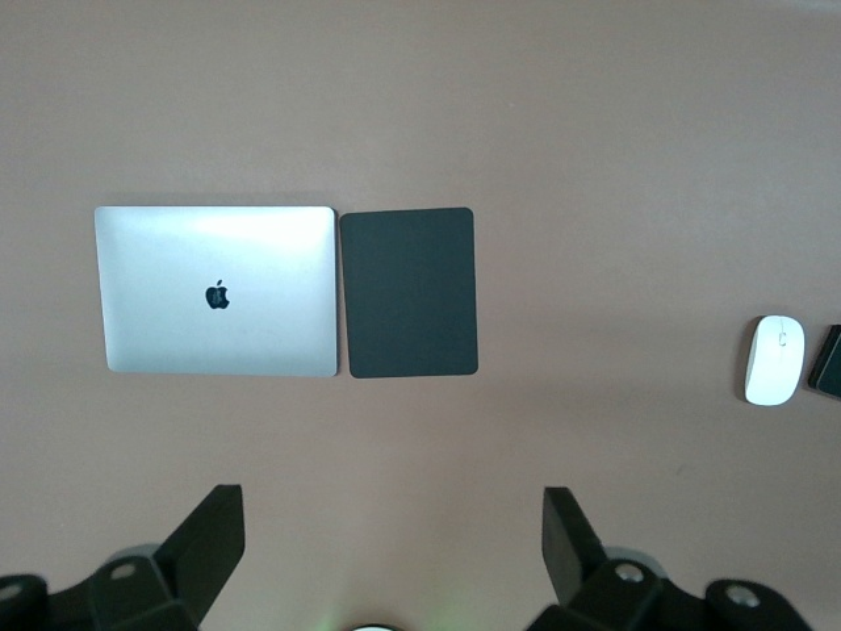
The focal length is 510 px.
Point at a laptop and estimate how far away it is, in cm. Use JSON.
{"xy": [214, 289], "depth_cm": 63.6}
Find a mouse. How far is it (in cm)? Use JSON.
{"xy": [778, 349], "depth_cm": 60.7}
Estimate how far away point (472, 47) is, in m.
0.591
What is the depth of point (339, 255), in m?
0.631
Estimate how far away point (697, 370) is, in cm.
63.9
